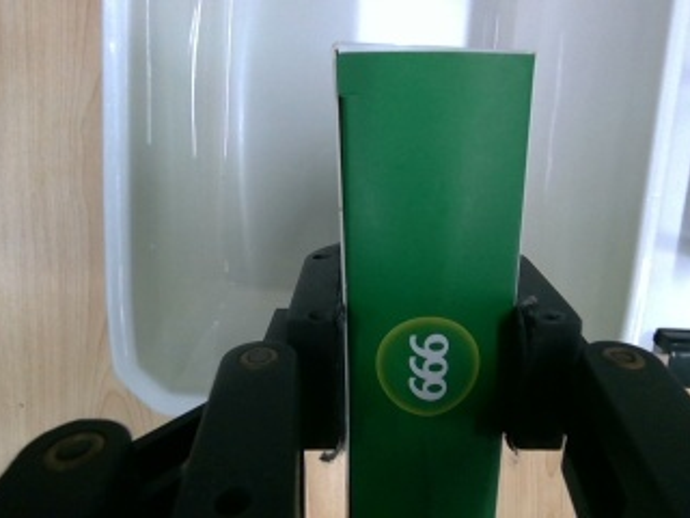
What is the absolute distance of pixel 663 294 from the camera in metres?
0.27

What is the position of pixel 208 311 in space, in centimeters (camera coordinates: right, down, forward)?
(-7.7, 3.0, 27.2)

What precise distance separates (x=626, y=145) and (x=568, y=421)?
0.414 ft

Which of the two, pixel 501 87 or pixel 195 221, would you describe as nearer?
pixel 501 87

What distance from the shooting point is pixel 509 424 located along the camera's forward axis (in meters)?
0.08

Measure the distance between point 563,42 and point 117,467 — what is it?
290 millimetres

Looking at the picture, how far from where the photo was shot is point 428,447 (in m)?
0.09

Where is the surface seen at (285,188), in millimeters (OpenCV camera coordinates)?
(-33, -39, 264)

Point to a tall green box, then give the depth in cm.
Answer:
(434, 249), 7.7 cm

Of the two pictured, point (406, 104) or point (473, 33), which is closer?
point (406, 104)

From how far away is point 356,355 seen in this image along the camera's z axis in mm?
82

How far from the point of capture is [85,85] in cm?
24.7

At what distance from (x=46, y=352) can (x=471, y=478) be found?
26.0cm

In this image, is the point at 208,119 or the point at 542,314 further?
the point at 208,119

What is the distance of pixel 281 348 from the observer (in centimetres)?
7.6

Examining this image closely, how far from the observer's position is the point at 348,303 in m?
0.08

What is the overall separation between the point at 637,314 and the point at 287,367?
146mm

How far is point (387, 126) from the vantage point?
7.3 cm
